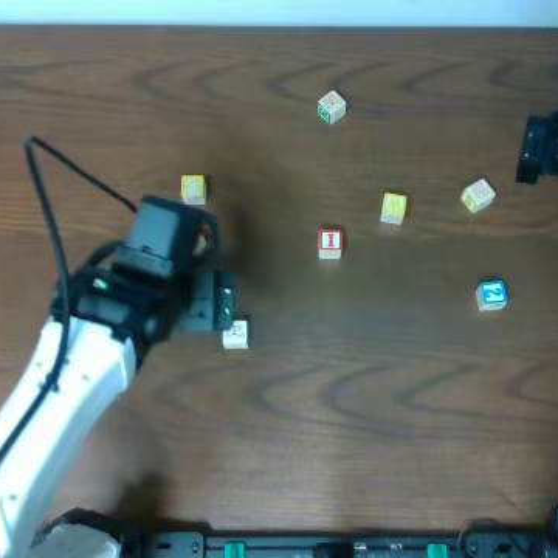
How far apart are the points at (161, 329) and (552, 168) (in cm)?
39.1
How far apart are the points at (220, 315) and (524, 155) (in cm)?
34.7
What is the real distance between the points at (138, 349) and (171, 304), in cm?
4.7
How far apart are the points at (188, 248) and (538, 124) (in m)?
0.37
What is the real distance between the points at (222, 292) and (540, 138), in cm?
35.7
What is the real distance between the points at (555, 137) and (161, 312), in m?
0.41
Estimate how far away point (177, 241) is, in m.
0.61
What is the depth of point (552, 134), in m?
0.68
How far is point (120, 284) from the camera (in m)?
0.55
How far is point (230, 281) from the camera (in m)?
0.74
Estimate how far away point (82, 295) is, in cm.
53.3
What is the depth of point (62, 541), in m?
0.62
